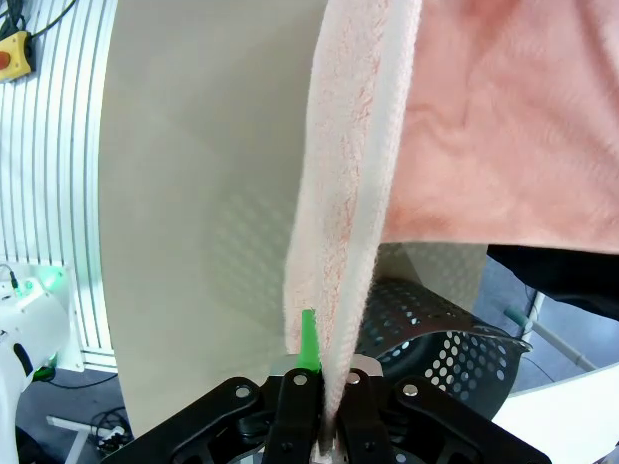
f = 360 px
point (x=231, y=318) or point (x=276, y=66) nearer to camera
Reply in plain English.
Point (x=276, y=66) is nearer.
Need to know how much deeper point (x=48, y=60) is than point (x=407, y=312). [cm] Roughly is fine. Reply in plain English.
Around 10 cm, I think.
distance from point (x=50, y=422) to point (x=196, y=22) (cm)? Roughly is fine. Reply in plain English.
They're about 222 cm apart.
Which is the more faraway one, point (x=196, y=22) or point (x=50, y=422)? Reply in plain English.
I'd go with point (x=50, y=422).
